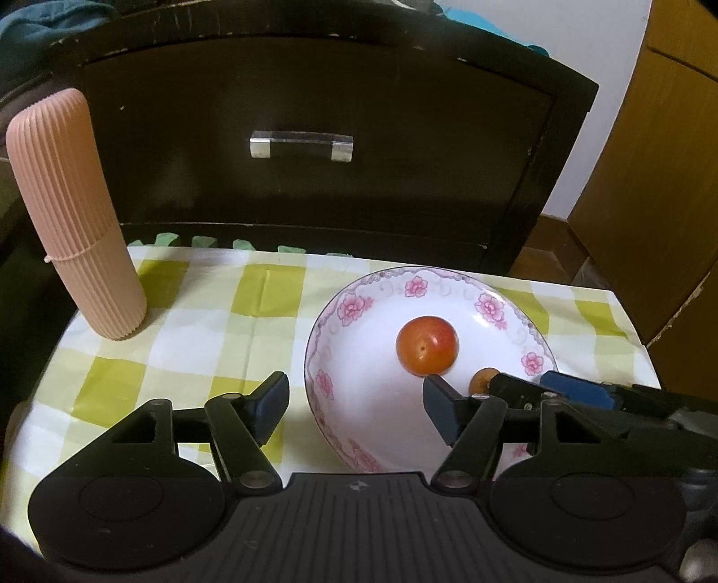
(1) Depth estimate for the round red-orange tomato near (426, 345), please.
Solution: 22.2 centimeters.
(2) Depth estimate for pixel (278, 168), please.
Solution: 29.8 centimeters.
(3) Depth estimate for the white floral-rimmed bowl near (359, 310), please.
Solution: 25.3 centimeters.
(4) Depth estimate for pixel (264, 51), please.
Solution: 20.9 centimeters.
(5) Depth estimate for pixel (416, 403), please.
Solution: 22.3 centimeters.
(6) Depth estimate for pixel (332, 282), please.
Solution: 29.0 centimeters.
